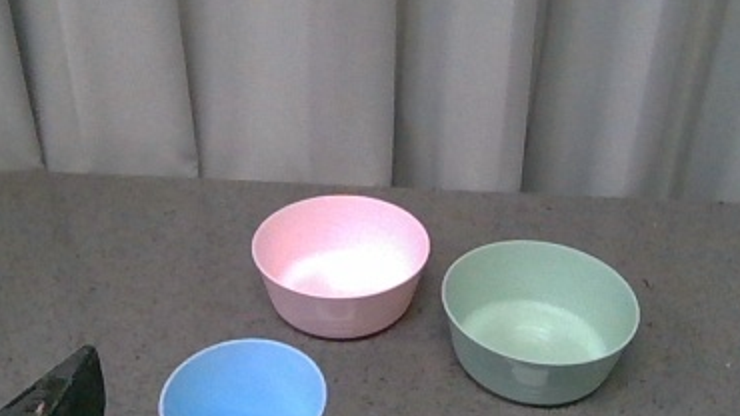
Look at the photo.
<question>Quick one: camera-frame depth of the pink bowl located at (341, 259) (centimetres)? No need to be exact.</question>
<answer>Somewhere near 59 centimetres.</answer>
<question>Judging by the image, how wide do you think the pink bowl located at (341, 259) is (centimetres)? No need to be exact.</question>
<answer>Just about 11 centimetres.</answer>
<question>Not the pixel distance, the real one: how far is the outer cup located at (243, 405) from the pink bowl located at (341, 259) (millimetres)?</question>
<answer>Approximately 192 millimetres.</answer>
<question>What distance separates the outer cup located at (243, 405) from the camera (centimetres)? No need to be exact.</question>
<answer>It's about 41 centimetres away.</answer>
